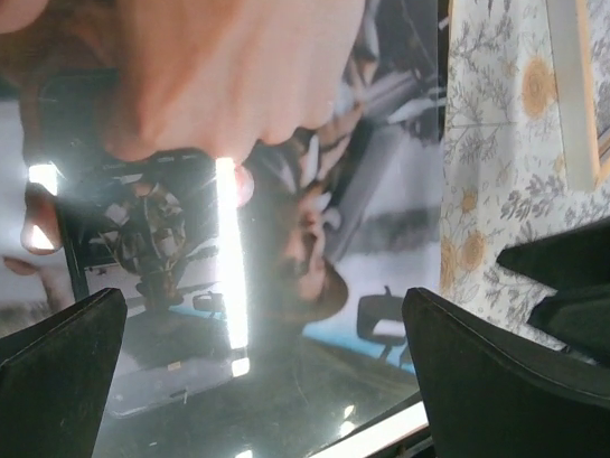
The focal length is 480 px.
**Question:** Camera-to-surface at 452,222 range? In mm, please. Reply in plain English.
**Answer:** Relative to the camera, the surface at 452,222 sits at a depth of 333 mm.

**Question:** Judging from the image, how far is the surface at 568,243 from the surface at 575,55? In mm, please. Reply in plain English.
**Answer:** Between the surface at 568,243 and the surface at 575,55, the distance is 177 mm.

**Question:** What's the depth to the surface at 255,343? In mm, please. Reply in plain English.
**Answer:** In this image, the depth of the surface at 255,343 is roughly 230 mm.

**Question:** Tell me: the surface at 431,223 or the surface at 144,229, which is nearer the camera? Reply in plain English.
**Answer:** In the depth comparison of the surface at 431,223 and the surface at 144,229, the closer one is the surface at 144,229.

